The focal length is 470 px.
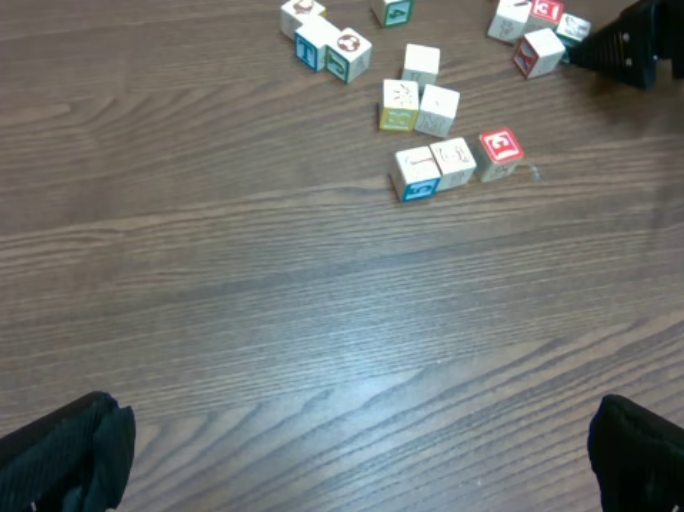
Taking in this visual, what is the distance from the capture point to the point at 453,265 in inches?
14.54

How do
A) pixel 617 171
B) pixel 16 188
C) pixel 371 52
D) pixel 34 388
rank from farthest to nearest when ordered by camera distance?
pixel 371 52 > pixel 617 171 > pixel 16 188 > pixel 34 388

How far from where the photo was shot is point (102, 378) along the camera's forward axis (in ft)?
1.038

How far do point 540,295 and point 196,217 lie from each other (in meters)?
0.279

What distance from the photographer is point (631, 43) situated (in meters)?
0.378

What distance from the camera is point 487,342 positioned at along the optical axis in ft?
1.138

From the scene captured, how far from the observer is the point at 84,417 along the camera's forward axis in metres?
0.083

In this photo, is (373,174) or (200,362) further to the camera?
(373,174)

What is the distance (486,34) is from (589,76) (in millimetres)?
111

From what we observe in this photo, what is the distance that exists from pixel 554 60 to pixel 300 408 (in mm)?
392

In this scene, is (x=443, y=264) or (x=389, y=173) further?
(x=389, y=173)

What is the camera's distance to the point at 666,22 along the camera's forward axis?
1.185 feet

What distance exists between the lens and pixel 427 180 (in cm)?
36.7

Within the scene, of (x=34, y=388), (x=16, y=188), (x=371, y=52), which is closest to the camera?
(x=34, y=388)

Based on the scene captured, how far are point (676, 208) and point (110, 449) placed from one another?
472 millimetres

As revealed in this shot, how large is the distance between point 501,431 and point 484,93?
11.98 inches

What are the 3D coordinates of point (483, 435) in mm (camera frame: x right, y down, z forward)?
(99, 125, 321)

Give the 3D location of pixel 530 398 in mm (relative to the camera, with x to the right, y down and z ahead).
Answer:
(136, 103, 333)

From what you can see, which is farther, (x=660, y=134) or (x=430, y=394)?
(x=660, y=134)

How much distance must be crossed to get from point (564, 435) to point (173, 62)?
0.452 m

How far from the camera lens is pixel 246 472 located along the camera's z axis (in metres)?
0.301

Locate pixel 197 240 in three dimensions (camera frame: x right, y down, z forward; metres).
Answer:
(-0.112, -0.012, 0.361)

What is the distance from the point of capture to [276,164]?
15.49 inches
